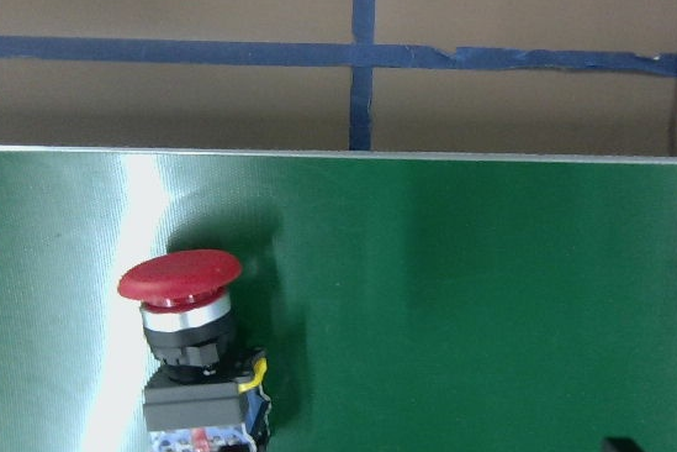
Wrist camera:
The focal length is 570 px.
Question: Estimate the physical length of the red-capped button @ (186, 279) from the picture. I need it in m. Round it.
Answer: 0.04 metres.

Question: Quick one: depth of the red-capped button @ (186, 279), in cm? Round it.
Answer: 18 centimetres.

